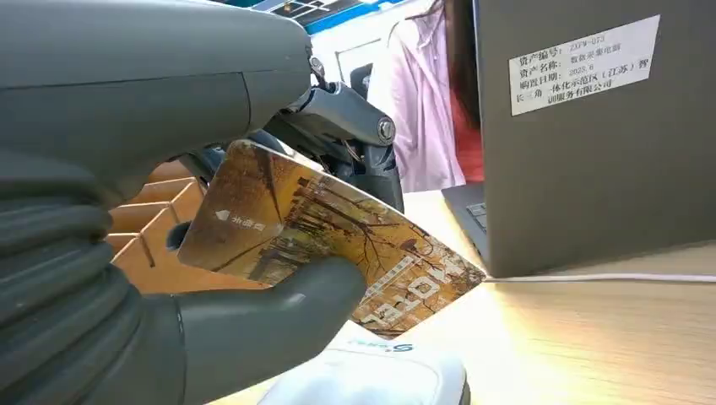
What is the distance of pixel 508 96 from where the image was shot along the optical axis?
0.214m

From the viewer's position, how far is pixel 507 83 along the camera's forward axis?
8.28 inches

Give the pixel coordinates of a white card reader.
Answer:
[372, 375]
